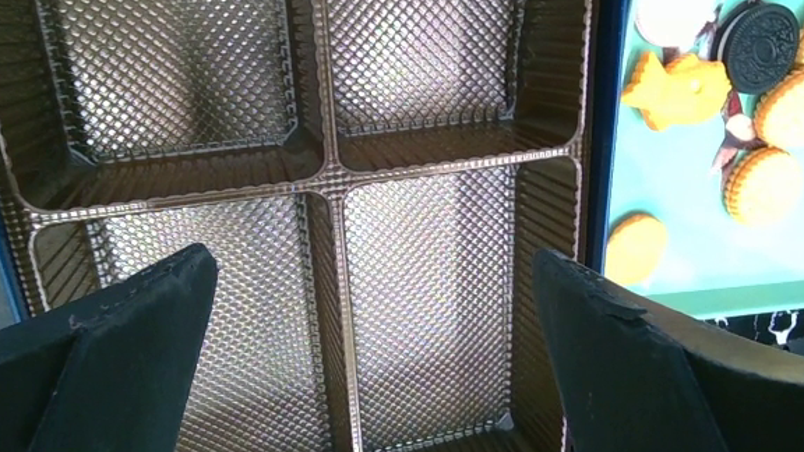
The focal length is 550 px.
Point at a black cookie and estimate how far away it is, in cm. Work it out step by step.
Location: (758, 39)
Edges: (747, 92), (764, 4)
Apparent size = sqrt((764 - 747)^2 + (92 - 4)^2) = 90 px
True size: about 4.4 cm
Distance = focal length * true size / apparent size = 550 * 4.4 / 90 = 26.9 cm
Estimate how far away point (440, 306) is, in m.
0.27
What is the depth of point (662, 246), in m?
0.31
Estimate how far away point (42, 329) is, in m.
0.09
